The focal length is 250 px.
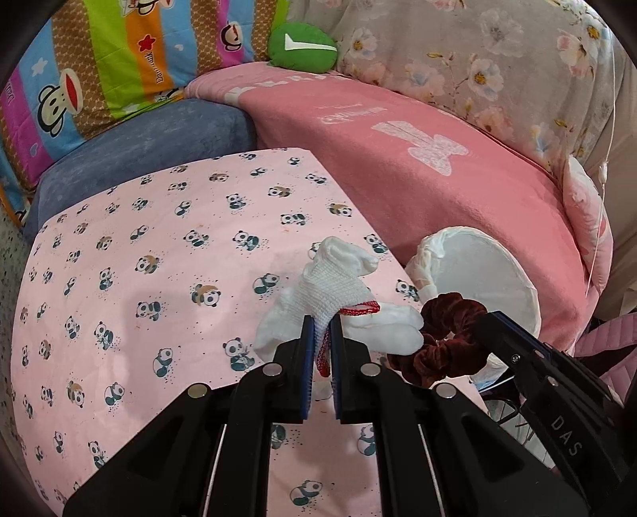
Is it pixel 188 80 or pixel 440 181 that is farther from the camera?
pixel 188 80

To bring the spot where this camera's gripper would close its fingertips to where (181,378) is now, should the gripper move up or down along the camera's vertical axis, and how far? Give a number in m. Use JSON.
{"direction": "down", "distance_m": 0.079}

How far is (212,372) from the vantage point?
0.653 ft

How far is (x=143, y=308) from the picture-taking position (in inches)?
8.62

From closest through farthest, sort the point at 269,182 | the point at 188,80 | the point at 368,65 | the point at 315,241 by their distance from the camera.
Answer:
the point at 315,241, the point at 269,182, the point at 188,80, the point at 368,65

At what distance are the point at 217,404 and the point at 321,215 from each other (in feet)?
1.002

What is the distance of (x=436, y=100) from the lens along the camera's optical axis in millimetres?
797

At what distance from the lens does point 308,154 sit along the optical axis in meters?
0.466

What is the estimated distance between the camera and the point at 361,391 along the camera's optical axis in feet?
0.233

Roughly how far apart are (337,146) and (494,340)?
487 millimetres

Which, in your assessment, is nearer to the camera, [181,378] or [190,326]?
[181,378]

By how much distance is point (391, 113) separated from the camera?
61.5cm

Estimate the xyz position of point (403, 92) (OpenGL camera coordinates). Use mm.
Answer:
(354, 759, -870)

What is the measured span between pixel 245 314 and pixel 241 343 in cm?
3.2

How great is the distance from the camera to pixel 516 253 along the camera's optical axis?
0.358 metres

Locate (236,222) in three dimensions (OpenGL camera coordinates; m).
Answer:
(-0.120, 0.052, -0.317)

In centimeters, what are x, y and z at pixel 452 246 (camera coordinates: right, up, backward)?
(22.3, 2.5, -38.5)

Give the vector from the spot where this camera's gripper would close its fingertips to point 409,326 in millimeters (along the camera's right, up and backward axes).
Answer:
(55, -8, -17)

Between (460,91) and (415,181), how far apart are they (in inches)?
27.56

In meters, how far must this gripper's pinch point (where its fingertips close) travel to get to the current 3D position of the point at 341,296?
0.019

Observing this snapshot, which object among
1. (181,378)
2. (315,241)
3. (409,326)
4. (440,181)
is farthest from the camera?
(440,181)

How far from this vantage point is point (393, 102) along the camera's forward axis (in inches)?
28.07

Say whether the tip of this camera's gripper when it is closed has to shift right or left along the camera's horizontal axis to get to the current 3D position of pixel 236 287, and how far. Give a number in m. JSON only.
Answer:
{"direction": "left", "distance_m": 0.097}

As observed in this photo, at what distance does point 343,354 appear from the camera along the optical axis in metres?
0.086

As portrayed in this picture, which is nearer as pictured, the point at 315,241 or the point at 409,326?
the point at 409,326

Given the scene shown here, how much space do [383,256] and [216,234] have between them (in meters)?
0.224

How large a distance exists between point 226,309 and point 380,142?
42.4 centimetres
